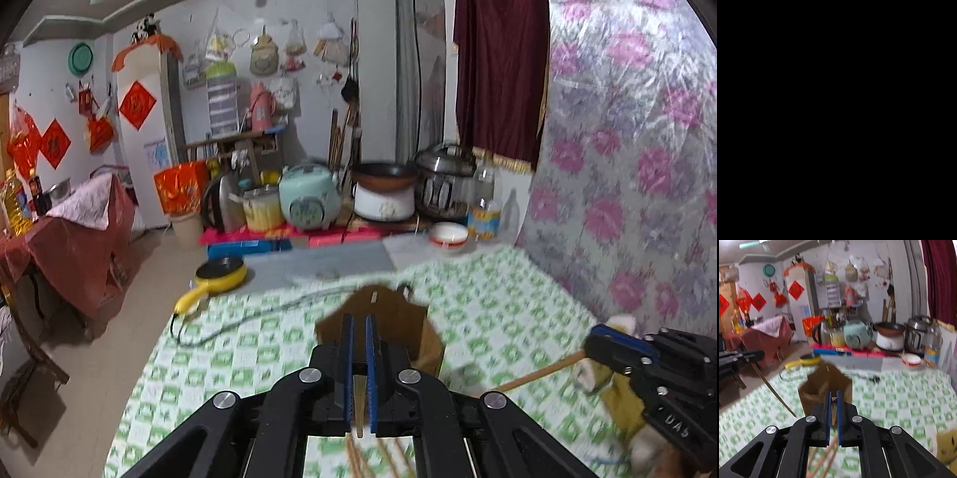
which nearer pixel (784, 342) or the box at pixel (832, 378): the box at pixel (832, 378)
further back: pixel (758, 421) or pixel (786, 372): pixel (786, 372)
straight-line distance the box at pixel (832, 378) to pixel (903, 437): 12.1 in
